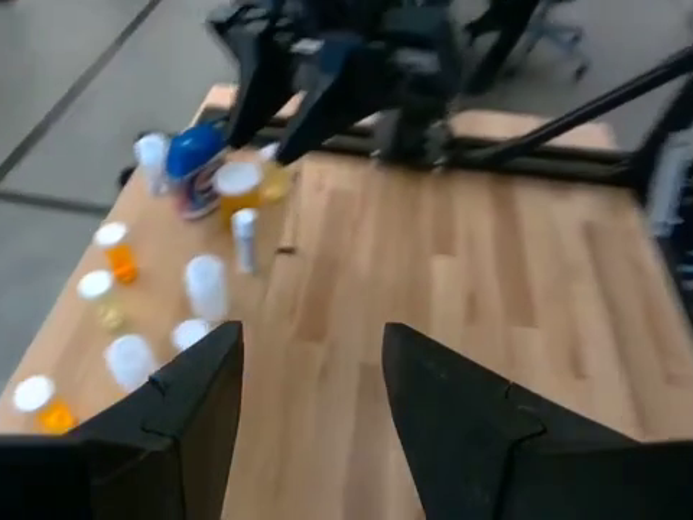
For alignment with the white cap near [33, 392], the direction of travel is left.
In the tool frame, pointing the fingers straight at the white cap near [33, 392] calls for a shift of 0.184 m left and 0.142 m down.
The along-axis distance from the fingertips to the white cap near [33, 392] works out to 0.181 m.
